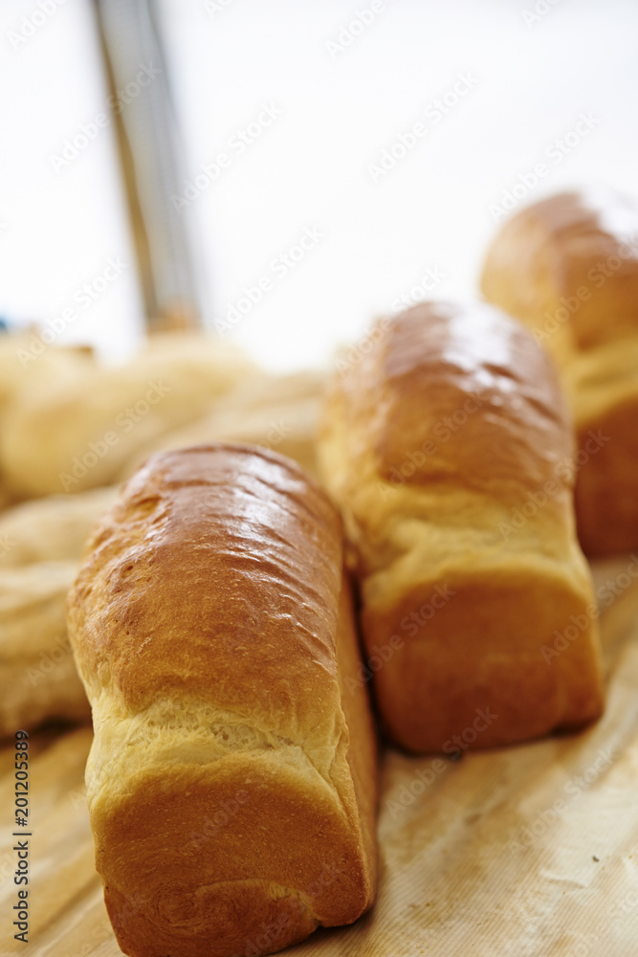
### Please work out how wide the crusty bread loaf at <464, 529> is. Answer in a sentence.
A grasp on the crusty bread loaf at <464, 529> requires a jaw opening of about 9.4 cm.

### Work out how far the crusty bread loaf at <464, 529> is from the camera's viewpoint. Answer in a sentence.
From the viewpoint of this photo, the crusty bread loaf at <464, 529> is 50.6 cm away.

